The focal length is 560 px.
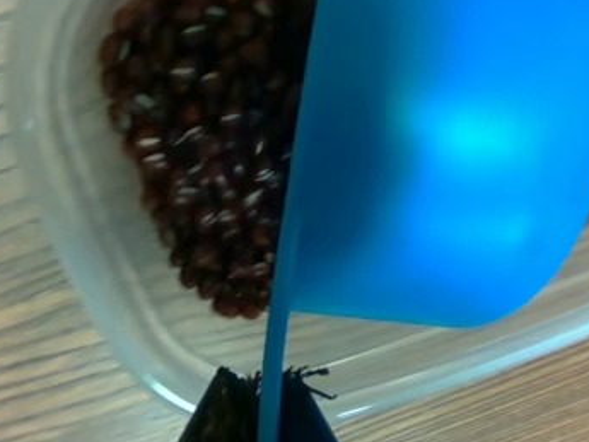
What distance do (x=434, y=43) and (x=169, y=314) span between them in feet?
0.430

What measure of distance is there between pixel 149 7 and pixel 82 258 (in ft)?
0.296

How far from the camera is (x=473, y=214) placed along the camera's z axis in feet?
0.335

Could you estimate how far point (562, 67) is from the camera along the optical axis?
10.1cm

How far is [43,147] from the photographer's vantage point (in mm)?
161

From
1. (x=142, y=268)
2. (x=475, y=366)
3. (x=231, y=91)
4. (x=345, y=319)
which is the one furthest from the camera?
(x=475, y=366)

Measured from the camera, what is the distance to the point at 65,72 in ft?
0.507

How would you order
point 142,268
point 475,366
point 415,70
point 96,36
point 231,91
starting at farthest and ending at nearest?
point 475,366
point 142,268
point 96,36
point 231,91
point 415,70

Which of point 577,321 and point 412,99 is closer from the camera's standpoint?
point 412,99

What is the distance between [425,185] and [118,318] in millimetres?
127

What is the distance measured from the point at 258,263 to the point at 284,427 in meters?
0.072

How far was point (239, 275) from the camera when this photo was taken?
0.142 meters

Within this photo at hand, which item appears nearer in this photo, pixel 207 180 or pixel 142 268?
pixel 207 180

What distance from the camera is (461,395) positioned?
23.1 centimetres

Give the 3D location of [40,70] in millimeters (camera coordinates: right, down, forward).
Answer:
(-73, -43, 153)

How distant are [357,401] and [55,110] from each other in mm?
154

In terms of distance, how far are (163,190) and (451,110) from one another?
69 millimetres

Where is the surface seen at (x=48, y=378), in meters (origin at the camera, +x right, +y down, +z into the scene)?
(-0.085, 0.054, 0.190)

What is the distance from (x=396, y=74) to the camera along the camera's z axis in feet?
0.320

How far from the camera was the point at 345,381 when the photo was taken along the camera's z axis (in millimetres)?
216

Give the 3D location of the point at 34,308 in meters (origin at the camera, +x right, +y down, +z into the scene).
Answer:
(-0.085, 0.029, 0.179)

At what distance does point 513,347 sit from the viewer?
0.744ft

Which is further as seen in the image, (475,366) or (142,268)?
(475,366)
